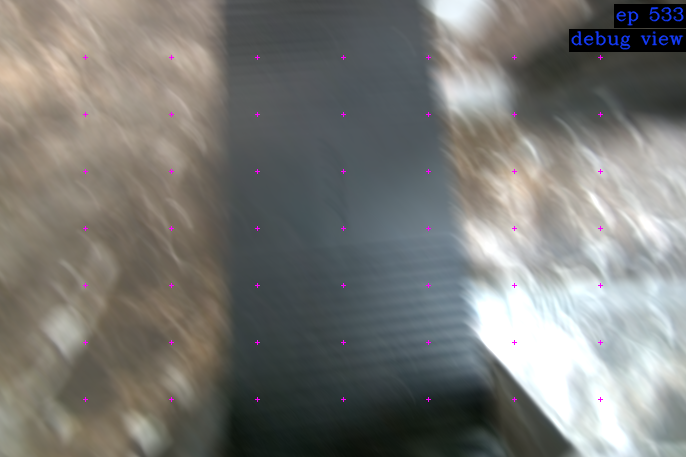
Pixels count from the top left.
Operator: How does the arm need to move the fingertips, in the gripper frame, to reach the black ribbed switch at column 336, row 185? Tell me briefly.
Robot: Looks like 0.5cm to the left, 5.2cm up and 1.4cm forward.
